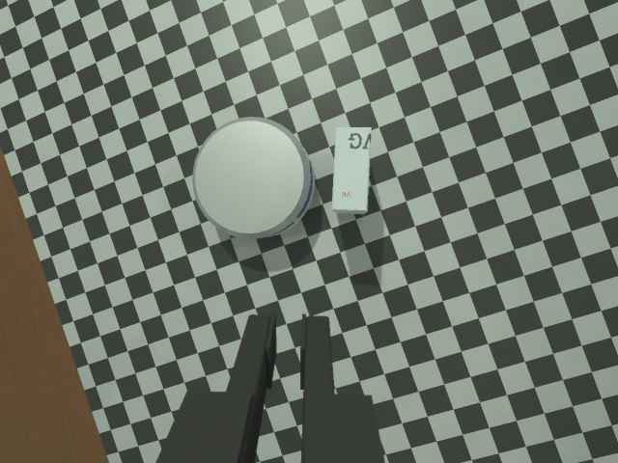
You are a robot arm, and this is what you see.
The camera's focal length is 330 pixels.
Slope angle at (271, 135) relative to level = 0°
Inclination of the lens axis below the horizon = 82°
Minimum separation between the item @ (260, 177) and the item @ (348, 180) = 0.017 meters
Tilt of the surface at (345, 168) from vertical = 90°
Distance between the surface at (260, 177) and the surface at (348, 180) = 0.066 meters
